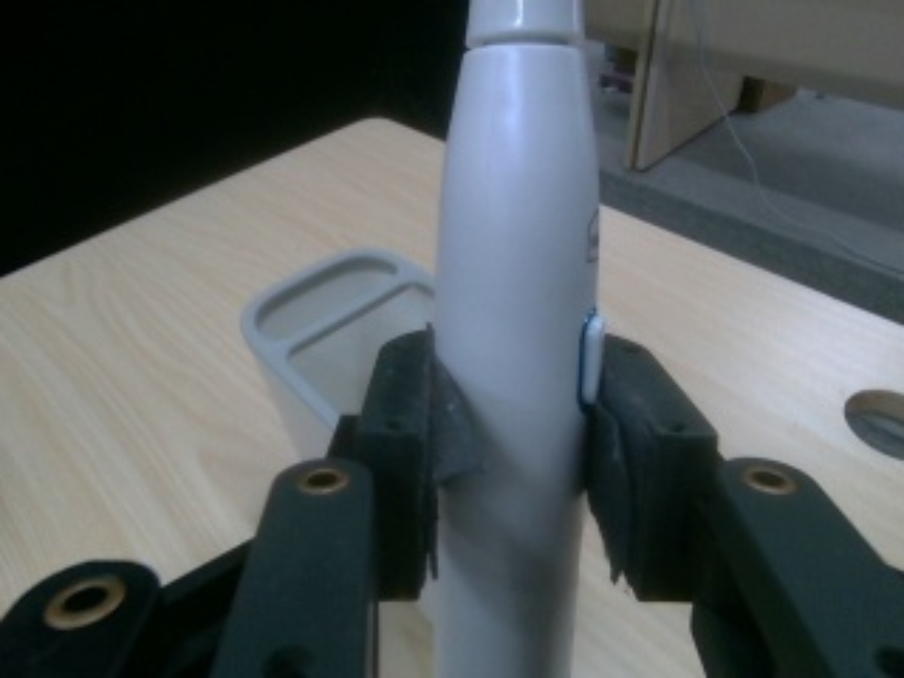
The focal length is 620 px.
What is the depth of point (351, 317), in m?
0.26
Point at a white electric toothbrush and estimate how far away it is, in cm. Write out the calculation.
Location: (515, 266)
Edges: (436, 339), (600, 339)
Apparent size = 600 - 436 = 164 px
Physical size ≈ 2.4 cm
Distance = focal length * physical size / apparent size = 620 * 2.4 / 164 = 9.1 cm
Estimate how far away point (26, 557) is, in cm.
30.3
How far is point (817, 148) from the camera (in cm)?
201.7
